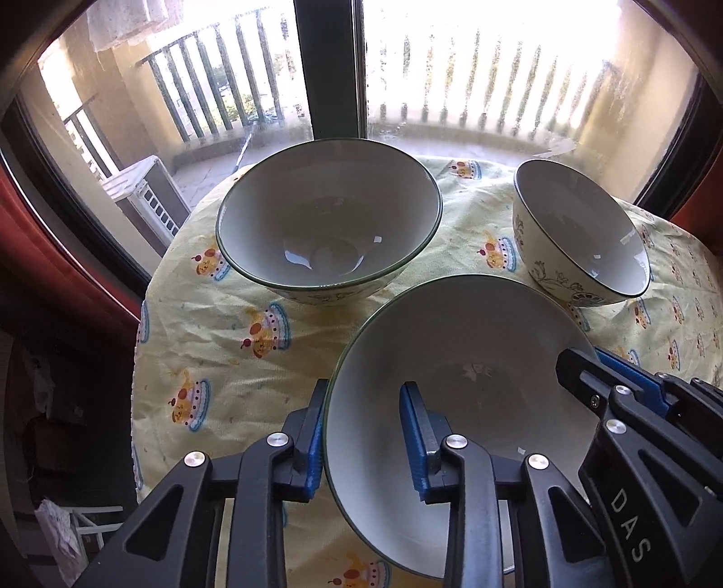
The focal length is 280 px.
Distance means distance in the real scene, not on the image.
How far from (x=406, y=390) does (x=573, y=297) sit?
0.130 meters

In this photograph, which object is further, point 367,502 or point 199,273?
point 199,273

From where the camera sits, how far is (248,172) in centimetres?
15.4

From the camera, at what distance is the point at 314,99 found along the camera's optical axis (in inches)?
11.81

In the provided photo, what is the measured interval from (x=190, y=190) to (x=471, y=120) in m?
1.962

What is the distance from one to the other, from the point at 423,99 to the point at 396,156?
1.853 meters

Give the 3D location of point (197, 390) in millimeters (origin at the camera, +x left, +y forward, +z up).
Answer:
(113, 160, -50)

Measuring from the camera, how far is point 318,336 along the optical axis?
178mm

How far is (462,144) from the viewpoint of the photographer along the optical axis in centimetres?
151.5

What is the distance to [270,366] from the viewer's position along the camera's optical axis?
0.169 metres

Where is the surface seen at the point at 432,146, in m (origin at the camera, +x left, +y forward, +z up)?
(-0.427, 1.481, 1.065)

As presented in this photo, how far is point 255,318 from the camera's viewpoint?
184mm

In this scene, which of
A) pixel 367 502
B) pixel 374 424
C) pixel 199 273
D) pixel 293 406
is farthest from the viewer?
pixel 199 273

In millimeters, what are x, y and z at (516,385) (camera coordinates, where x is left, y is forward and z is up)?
(-78, 125, -36)

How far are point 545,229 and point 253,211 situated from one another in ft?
0.692

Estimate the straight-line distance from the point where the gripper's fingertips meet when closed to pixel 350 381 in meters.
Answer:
0.032

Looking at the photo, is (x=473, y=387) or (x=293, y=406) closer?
(x=473, y=387)

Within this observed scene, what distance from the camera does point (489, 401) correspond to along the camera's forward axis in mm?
127

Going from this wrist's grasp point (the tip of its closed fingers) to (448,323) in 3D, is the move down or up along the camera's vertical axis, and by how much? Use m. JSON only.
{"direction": "up", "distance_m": 0.031}

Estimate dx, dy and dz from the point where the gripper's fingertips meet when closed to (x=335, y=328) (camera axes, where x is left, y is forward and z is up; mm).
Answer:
(19, 50, 27)

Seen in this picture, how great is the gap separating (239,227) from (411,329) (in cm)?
11.3

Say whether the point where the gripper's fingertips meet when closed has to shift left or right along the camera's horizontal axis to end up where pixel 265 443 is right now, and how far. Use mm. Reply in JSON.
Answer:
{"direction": "left", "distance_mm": 30}

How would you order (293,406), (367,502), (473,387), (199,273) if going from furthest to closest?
(199,273) → (293,406) → (473,387) → (367,502)

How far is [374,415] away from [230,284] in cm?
15.2

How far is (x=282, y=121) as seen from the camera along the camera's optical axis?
61.68 inches

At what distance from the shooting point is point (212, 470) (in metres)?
0.064
